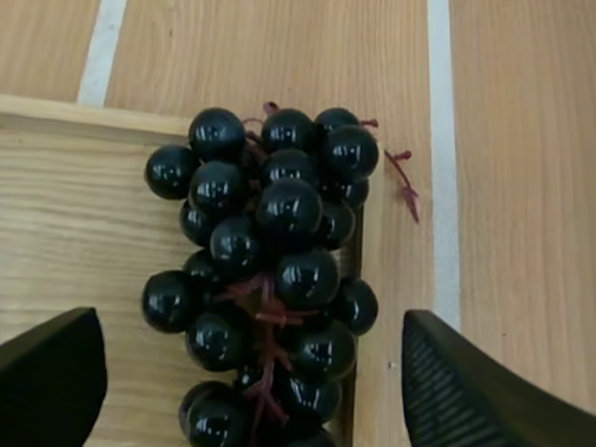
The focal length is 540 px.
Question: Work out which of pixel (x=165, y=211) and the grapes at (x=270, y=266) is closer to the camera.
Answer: The grapes at (x=270, y=266).

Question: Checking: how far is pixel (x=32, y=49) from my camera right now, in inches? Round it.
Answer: About 10 in.

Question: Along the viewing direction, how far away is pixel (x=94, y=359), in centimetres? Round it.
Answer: About 12 cm.

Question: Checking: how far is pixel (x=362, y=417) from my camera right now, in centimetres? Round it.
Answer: About 20 cm.

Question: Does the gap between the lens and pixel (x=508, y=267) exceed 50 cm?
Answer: No.

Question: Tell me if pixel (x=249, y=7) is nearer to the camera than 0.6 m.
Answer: Yes.

